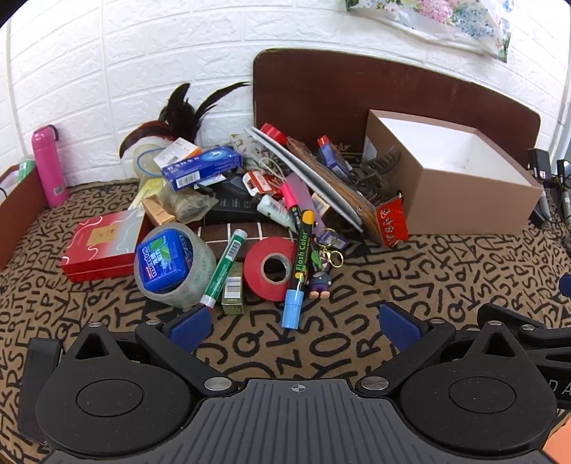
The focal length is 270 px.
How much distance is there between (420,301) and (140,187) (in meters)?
0.526

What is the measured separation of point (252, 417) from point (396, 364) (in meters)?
0.044

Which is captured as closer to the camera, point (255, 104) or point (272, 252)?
point (272, 252)

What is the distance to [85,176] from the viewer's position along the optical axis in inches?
19.75

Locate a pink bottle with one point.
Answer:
[48, 166]

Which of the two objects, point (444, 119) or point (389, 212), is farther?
point (444, 119)

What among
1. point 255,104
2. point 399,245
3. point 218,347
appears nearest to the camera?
point 218,347

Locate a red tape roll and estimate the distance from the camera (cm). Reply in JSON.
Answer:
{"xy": [271, 270], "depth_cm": 32.1}

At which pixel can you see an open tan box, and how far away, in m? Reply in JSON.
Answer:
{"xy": [453, 178], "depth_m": 0.320}

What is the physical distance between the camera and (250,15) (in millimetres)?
363

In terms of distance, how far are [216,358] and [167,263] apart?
109mm

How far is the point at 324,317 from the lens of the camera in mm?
289

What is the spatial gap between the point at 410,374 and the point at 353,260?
0.295 m

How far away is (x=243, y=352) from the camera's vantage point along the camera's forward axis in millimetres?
251

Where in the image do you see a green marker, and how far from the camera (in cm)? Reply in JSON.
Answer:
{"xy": [225, 268], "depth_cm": 28.9}

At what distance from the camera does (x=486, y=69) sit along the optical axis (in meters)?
0.454

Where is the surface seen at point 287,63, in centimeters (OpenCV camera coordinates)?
(-1.7, -34.3, 43.0)

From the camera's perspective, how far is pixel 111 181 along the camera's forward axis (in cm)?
52.2

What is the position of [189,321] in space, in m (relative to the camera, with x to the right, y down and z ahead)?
(-0.050, 0.038, 0.115)

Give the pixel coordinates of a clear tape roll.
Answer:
(203, 266)

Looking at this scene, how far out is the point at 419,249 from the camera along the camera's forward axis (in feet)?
1.205

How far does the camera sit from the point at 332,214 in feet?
1.152
